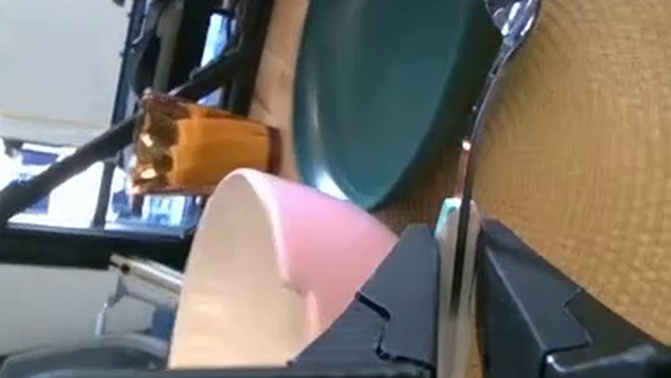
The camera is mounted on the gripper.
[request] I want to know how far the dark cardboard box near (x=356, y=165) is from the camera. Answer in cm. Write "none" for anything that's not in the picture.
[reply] none
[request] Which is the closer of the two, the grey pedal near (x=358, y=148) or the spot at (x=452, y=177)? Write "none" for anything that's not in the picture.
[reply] none
[request] Where in the image do you see a plate, and how far from the camera (in cm)? Write "none" for anything that's not in the picture.
[reply] (x=387, y=29), 32.6 cm
